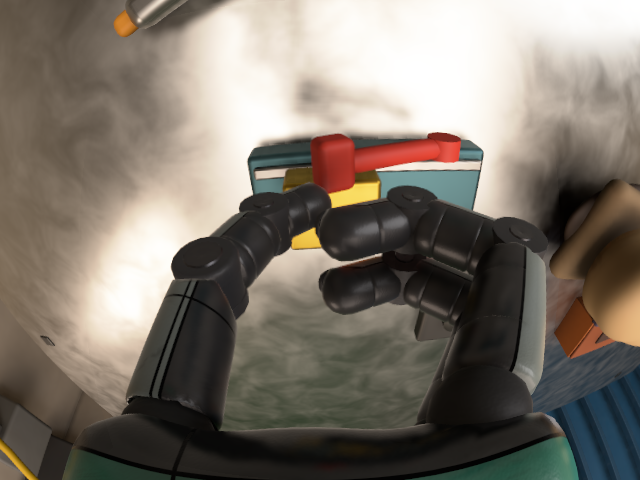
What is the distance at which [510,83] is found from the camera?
0.173 meters

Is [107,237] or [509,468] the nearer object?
[509,468]

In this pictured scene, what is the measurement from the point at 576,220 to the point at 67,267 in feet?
1.696

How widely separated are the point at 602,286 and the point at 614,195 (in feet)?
0.247

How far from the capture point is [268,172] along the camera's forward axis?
18.2 cm

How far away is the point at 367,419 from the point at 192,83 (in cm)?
56.0

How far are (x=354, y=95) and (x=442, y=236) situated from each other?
0.141 metres

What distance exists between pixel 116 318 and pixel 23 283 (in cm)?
17.0

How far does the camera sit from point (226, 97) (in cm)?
18.2

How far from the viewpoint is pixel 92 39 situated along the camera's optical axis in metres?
0.143

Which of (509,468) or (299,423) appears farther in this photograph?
(299,423)

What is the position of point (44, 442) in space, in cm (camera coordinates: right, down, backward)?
(-125.9, 92.5, -76.2)

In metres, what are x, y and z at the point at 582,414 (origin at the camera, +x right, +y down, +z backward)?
(1.297, 0.862, -0.936)

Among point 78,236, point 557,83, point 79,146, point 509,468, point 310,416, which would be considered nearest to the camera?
point 509,468

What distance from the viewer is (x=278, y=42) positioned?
0.532ft

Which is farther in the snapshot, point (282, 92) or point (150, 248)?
point (150, 248)

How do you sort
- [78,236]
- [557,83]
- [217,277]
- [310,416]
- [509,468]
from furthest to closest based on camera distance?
[310,416]
[78,236]
[557,83]
[217,277]
[509,468]

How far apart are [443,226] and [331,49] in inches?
5.78

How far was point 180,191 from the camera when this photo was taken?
221mm

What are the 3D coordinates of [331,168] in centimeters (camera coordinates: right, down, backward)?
(0.5, -3.2, -13.3)

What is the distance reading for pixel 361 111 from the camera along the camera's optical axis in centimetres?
19.0

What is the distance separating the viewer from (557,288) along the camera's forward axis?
30.4 centimetres

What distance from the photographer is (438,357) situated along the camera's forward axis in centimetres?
36.8
